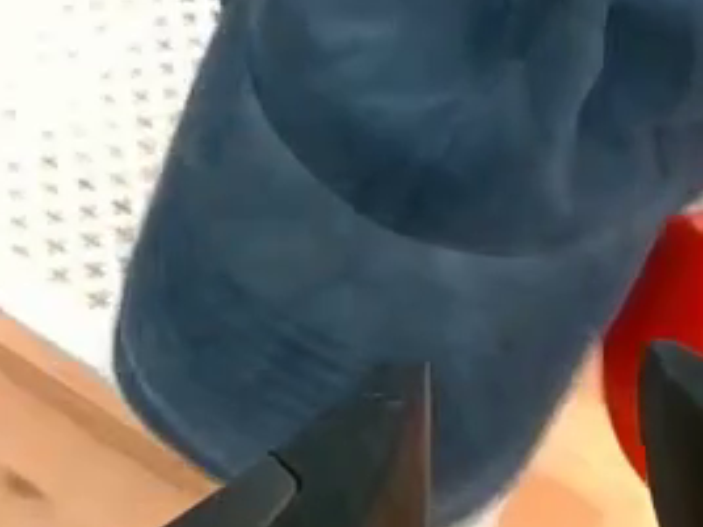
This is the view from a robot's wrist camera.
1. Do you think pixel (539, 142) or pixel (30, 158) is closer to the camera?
pixel (539, 142)
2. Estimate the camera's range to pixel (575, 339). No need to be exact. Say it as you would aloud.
ten inches
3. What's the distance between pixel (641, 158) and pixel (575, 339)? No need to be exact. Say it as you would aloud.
two inches
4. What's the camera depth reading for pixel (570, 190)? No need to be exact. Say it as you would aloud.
eight inches
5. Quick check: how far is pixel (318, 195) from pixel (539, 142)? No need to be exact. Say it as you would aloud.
two inches
